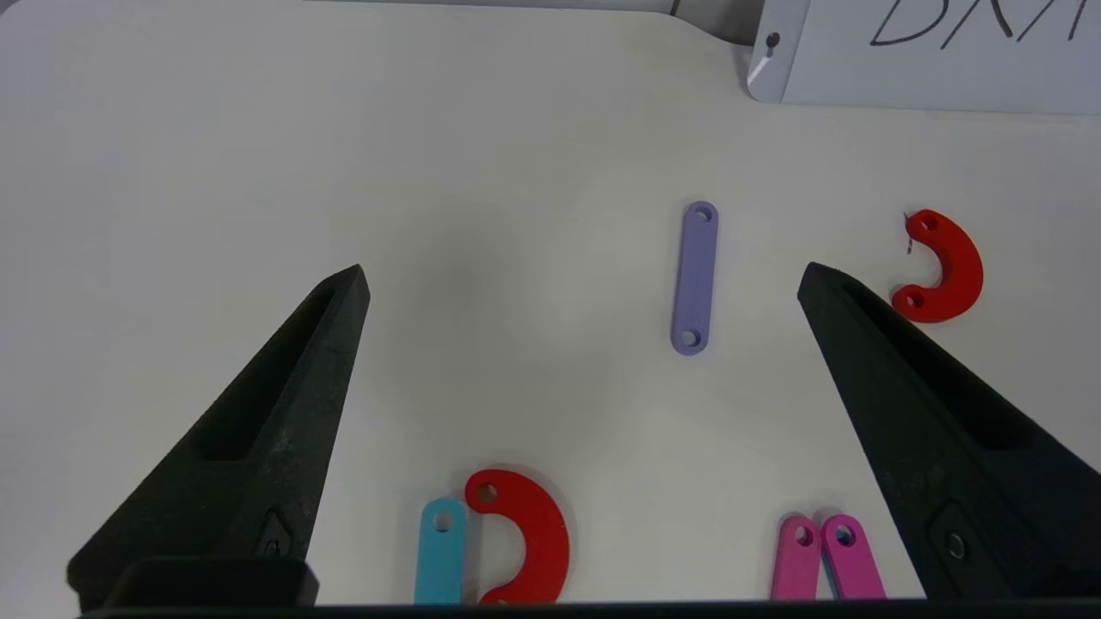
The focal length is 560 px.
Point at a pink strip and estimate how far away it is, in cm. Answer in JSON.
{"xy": [796, 548], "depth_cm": 26.0}
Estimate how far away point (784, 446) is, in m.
0.280
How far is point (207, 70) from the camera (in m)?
0.328
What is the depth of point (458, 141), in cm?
32.3
